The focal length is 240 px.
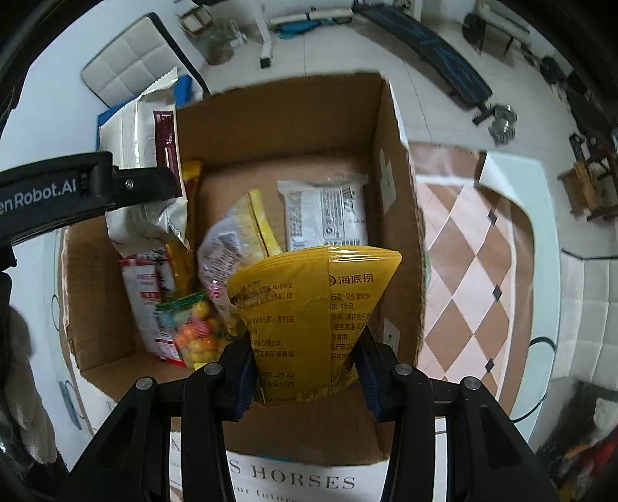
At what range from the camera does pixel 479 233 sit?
0.201 metres

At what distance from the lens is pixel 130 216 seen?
0.357ft

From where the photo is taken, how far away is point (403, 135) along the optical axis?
112mm

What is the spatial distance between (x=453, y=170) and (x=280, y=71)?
4.540ft

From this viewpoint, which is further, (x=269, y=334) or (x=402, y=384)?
(x=269, y=334)

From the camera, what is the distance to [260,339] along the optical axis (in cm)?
8.8

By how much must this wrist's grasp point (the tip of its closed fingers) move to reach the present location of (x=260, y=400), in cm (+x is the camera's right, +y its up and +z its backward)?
(-2.2, -2.6, 3.6)

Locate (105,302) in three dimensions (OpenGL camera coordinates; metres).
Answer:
(-0.258, -0.051, -0.221)

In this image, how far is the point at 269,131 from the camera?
0.612 ft

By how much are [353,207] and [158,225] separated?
0.489 feet

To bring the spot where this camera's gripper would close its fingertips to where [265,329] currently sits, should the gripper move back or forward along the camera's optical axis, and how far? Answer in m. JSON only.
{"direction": "back", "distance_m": 0.042}

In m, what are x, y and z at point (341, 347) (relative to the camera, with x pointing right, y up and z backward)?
(0.014, -0.033, -0.088)

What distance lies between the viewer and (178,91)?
53.8cm

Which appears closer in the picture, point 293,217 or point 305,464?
point 305,464

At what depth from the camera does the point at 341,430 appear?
139 mm

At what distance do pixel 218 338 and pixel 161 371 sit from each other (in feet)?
0.325

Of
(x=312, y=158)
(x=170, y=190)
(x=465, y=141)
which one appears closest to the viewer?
(x=170, y=190)

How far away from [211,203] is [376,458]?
0.916 feet

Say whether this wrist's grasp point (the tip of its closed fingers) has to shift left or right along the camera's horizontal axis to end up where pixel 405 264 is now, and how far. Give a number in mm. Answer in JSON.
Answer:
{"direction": "right", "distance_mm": 58}

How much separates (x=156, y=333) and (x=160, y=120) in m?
0.227

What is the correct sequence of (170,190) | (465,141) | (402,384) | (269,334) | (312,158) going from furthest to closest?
(465,141) → (312,158) → (170,190) → (269,334) → (402,384)

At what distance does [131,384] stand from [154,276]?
12.1cm

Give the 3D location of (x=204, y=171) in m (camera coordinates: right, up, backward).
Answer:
(-0.120, 0.107, -0.249)

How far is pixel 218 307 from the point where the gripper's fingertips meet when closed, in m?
0.099

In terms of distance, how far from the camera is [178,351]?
0.779ft

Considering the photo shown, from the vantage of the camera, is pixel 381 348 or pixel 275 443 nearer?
pixel 381 348

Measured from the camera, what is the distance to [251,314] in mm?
89
